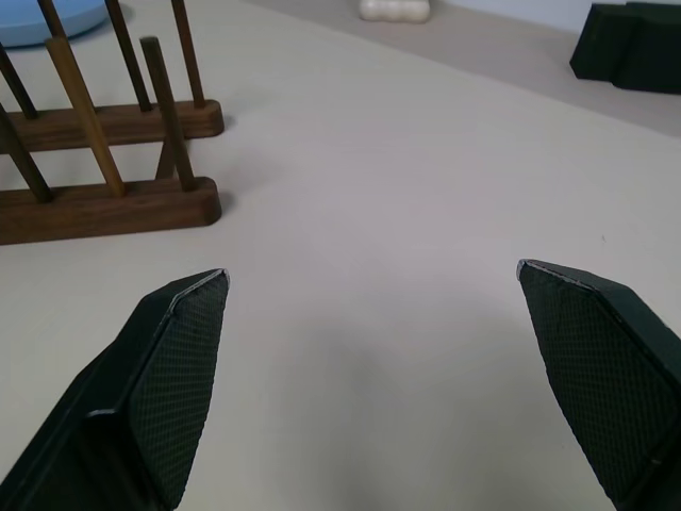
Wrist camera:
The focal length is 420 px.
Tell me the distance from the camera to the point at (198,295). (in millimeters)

It's roughly 83 mm from the lens.

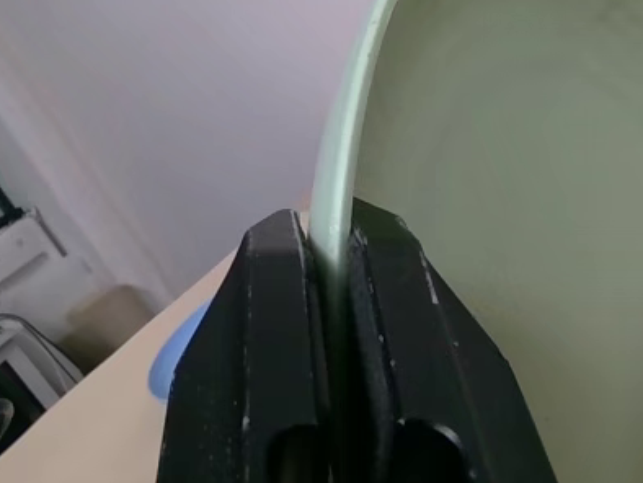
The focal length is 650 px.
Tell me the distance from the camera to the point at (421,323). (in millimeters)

It's roughly 69 mm from the lens.

